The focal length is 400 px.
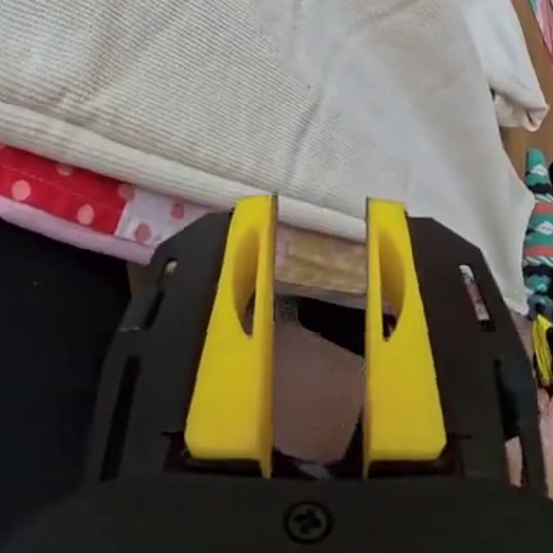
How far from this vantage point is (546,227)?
77.4 cm

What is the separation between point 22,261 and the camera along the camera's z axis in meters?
0.183

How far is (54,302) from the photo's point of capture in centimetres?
19.6

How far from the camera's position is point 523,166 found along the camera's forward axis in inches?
31.63

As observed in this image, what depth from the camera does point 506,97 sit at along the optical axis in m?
0.459
